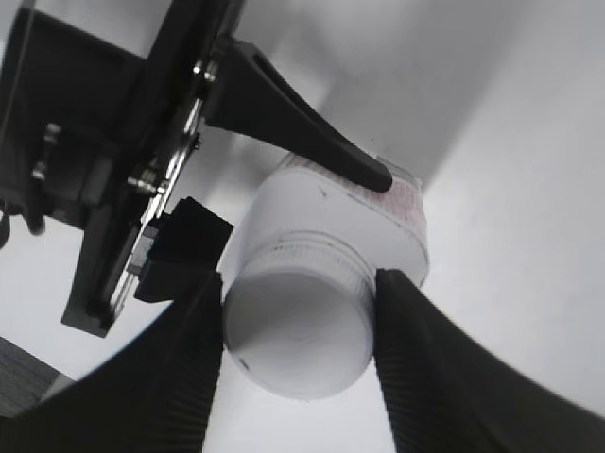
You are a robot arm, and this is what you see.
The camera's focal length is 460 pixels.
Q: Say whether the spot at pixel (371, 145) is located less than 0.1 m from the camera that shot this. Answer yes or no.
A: No
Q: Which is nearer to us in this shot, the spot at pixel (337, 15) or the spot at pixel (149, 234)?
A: spot at pixel (149, 234)
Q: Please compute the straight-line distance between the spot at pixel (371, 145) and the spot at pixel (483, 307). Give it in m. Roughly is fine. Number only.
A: 0.10
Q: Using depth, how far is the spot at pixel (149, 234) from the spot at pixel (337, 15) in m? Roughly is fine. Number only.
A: 0.12
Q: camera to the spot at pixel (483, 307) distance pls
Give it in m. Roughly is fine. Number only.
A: 0.23
